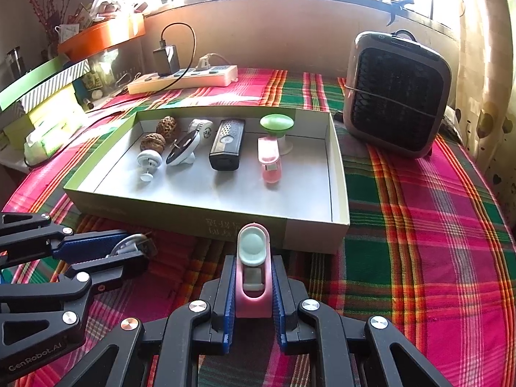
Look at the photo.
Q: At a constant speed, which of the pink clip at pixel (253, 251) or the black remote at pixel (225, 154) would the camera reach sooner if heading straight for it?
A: The pink clip.
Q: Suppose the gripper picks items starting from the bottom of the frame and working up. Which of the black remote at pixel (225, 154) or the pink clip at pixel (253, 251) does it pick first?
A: The pink clip.
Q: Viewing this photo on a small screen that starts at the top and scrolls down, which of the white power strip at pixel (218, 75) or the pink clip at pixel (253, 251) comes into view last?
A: The pink clip.
